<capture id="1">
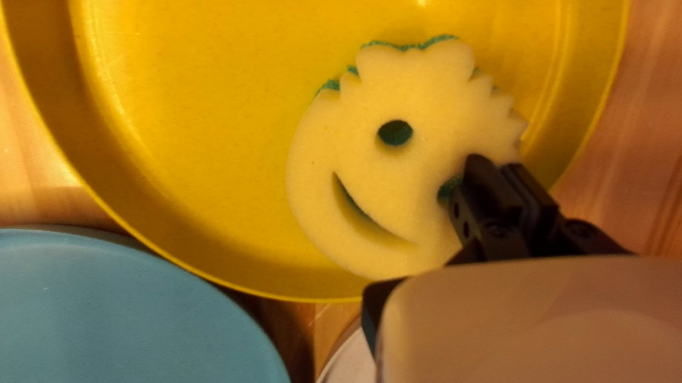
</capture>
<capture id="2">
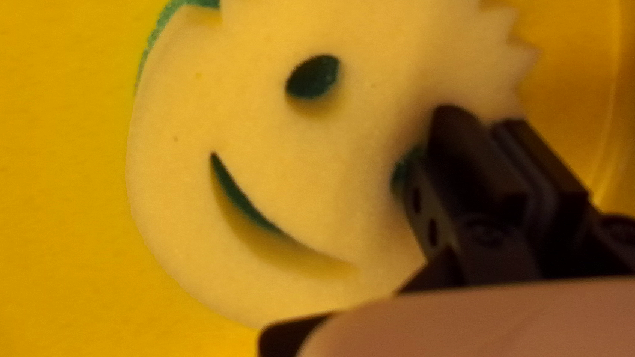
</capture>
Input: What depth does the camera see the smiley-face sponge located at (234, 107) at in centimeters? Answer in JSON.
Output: {"answer_cm": 14.6}
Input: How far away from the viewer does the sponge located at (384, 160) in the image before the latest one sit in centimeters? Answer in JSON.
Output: {"answer_cm": 15.1}
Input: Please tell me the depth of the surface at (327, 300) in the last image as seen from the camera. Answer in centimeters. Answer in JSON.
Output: {"answer_cm": 17.0}
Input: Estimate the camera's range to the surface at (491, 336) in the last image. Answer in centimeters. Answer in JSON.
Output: {"answer_cm": 7.7}
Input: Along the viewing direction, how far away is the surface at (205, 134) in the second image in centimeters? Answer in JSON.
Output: {"answer_cm": 14.8}
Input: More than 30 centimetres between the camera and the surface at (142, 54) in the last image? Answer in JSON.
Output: {"answer": false}
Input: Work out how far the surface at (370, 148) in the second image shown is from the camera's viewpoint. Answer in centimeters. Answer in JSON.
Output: {"answer_cm": 15.6}
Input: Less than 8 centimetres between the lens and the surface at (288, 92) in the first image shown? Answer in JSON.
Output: {"answer": false}
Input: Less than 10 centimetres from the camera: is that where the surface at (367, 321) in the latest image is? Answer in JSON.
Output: {"answer": true}
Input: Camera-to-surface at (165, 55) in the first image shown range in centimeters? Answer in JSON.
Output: {"answer_cm": 16.5}
